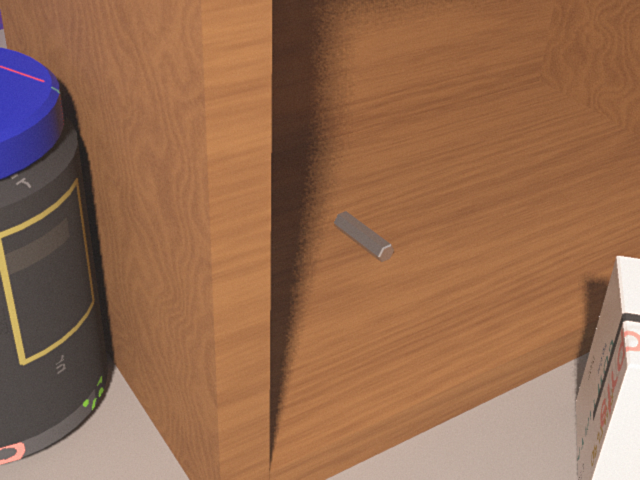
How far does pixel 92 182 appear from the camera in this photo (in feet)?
1.016

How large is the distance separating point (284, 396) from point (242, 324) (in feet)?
0.261

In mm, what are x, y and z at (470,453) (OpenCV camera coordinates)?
(55, 78, 328)

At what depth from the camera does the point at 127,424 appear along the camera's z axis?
13.13 inches

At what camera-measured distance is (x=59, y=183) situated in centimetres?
27.6

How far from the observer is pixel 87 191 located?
1.046 ft

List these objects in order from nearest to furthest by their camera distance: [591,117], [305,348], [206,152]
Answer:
[206,152]
[305,348]
[591,117]

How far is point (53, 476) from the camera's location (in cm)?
31.3

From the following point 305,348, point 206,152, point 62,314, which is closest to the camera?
point 206,152

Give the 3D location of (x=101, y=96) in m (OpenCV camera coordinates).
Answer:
(-0.066, -0.043, 0.273)

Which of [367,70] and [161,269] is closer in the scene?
[161,269]

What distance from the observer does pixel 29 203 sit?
26.6cm

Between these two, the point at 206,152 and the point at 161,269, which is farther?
the point at 161,269

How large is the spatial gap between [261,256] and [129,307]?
9.1 cm

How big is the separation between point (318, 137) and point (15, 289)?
0.231 meters

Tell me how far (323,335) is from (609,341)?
0.355 ft

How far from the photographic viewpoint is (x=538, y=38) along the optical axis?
531 mm

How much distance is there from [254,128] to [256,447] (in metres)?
0.113

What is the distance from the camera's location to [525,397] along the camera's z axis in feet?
1.156

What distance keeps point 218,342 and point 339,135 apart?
251 millimetres

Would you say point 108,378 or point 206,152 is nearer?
point 206,152

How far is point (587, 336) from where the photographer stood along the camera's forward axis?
14.48 inches

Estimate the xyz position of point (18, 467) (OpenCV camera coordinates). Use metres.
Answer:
(-0.105, 0.079, 0.315)
